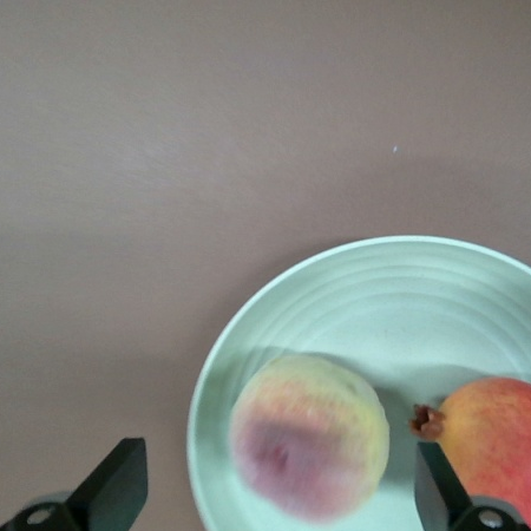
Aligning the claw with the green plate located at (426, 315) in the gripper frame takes 3 inches right and 1 inch up.
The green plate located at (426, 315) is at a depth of 10 inches.
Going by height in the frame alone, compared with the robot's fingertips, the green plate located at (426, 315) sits higher.
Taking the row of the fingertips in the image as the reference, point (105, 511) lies below it.
